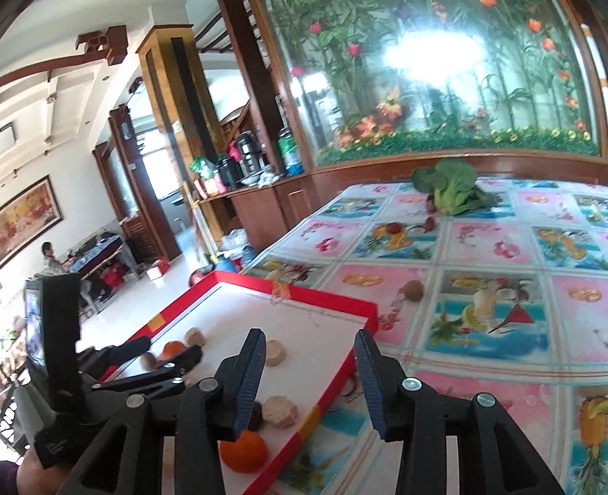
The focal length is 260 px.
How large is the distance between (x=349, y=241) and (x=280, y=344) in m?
0.243

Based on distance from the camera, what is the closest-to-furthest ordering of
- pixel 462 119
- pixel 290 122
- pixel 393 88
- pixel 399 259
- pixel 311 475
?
pixel 311 475 < pixel 399 259 < pixel 462 119 < pixel 393 88 < pixel 290 122

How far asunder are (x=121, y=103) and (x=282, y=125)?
8.946ft

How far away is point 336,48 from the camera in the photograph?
1097mm

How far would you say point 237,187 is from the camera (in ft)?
5.512

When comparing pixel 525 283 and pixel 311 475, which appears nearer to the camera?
pixel 311 475

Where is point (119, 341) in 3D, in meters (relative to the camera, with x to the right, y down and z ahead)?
(-1.638, 0.785, 1.735)

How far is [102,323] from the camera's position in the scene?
220.6 cm

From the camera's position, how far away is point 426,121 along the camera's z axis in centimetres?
109.4

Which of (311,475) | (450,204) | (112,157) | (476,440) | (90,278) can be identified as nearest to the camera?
(476,440)

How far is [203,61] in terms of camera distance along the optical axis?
3010 millimetres

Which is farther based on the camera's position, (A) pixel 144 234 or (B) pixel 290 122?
(A) pixel 144 234

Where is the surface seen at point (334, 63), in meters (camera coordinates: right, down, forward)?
(0.160, -1.021, 1.153)

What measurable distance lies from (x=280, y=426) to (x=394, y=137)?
4.477 feet

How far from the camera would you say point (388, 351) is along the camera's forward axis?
0.667ft

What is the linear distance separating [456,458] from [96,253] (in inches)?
150.54

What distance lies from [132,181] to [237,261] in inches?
92.90

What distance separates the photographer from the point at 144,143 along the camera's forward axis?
385.9 cm

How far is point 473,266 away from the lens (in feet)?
0.863

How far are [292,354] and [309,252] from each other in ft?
0.724

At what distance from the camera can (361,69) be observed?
1.103 metres

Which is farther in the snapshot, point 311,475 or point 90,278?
point 90,278

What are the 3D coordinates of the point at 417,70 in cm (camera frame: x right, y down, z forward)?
(54.9, -89.6, 96.7)
